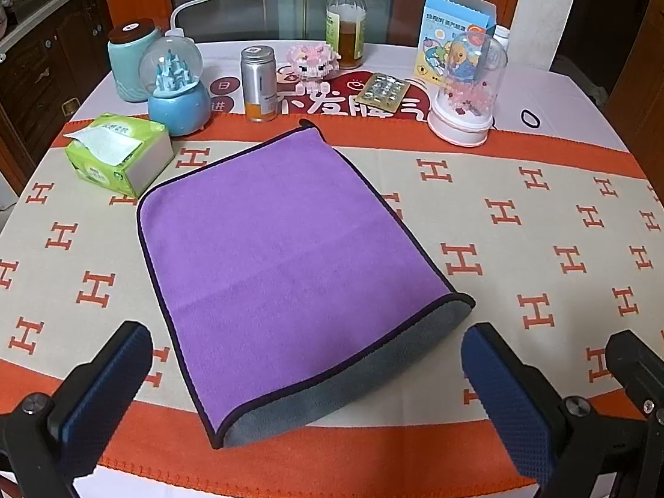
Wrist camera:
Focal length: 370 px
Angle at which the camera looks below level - 57°
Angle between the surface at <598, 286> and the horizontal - 0°
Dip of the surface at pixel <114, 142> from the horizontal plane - 6°
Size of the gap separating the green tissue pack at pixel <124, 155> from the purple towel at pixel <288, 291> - 10mm
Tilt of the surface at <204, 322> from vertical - 89°
